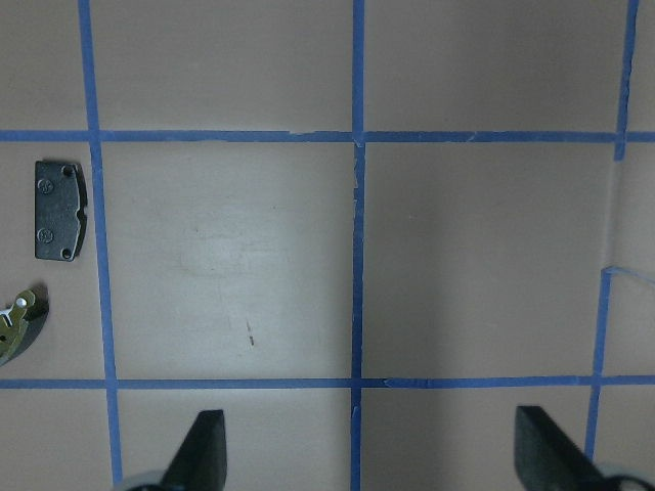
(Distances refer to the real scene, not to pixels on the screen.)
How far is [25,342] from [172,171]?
0.21m

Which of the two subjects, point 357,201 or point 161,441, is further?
point 161,441

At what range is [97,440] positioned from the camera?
1.562 ft

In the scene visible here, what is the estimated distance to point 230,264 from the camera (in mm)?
450

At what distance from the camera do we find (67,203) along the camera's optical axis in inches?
16.87

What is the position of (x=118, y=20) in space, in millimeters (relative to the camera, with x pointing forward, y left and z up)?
(413, 185, 198)

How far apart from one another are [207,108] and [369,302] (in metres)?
0.23

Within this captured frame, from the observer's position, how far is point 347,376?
0.47 meters

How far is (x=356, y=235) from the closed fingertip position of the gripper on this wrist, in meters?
0.30

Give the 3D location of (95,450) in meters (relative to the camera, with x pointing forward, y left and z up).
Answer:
(0.478, 0.237, -0.205)

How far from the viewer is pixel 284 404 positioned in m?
0.47

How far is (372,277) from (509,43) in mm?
244

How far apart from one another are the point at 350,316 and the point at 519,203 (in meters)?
0.19

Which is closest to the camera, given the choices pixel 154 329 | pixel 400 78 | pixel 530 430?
pixel 530 430

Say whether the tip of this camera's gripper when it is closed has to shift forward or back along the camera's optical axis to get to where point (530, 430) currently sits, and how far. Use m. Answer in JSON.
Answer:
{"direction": "back", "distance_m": 0.027}

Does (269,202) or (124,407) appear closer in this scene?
(269,202)

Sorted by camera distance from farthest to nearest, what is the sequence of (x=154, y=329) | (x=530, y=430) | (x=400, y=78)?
(x=154, y=329) > (x=400, y=78) > (x=530, y=430)

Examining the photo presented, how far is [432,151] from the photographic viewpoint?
17.17 inches

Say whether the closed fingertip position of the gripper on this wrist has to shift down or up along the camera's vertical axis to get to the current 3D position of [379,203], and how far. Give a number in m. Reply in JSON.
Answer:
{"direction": "up", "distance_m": 0.099}

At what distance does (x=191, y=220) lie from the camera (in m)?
0.44

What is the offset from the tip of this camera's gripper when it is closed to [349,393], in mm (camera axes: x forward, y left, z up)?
(313, -7, -88)

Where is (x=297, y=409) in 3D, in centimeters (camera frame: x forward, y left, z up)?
(47.5, 3.3, -16.2)

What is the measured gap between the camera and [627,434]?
486 millimetres

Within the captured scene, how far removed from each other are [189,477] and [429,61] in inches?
15.77

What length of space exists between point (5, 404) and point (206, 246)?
0.26m

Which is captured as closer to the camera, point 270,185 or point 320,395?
point 270,185

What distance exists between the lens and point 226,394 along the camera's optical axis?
0.47 meters
